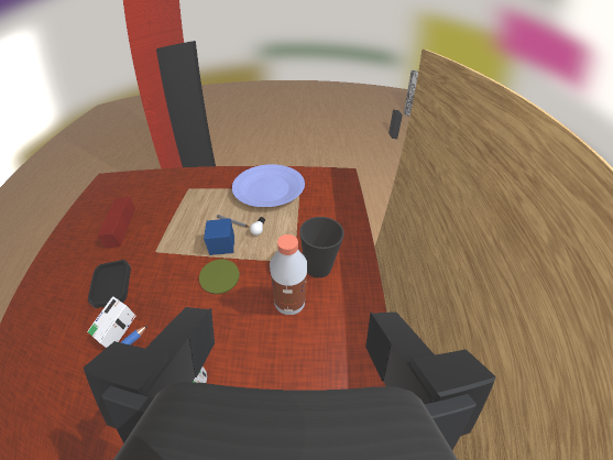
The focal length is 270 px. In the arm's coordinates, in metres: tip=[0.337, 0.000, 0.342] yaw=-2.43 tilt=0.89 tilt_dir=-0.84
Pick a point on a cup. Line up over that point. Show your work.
Cup: pixel (321, 238)
Where the gripper would land if lowered vertically: (293, 407)
Offset right in the image ~ 0.055 m
Offset up in the image ~ 0.325 m
Image right, in the arm's axes = (cos(yaw), sin(yaw)) = (cos(-2.43), sin(-2.43)) = (-0.757, -0.653)
Image up, in the arm's axes = (-sin(yaw), cos(yaw)) = (0.653, -0.757)
Move = offset right * image right + offset up * image up = 0.055 * (-0.757, -0.653) + 0.325 * (0.653, -0.757) = (0.171, -0.282) m
New position = tip + move = (0.337, 0.000) + (0.171, -0.282) = (0.508, -0.282) m
Distance to move = sqrt(0.171**2 + (-0.282)**2) = 0.330 m
Lined up before moving (within 0.02 m)? 0.330 >= 0.02, so no
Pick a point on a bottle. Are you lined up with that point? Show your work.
Bottle: pixel (288, 275)
Where the gripper would land if lowered vertically: (293, 407)
Offset right in the image ~ -0.009 m
Offset up in the image ~ 0.181 m
Image right, in the arm's axes = (cos(yaw), sin(yaw)) = (cos(-2.43), sin(-2.43)) = (-0.757, -0.653)
Image up, in the arm's axes = (-sin(yaw), cos(yaw)) = (0.653, -0.757)
Move = offset right * image right + offset up * image up = -0.009 * (-0.757, -0.653) + 0.181 * (0.653, -0.757) = (0.125, -0.131) m
New position = tip + move = (0.337, 0.000) + (0.125, -0.131) = (0.462, -0.131) m
Distance to move = sqrt(0.125**2 + (-0.131)**2) = 0.181 m
Lined up (within 0.02 m)? 0.181 >= 0.02, so no
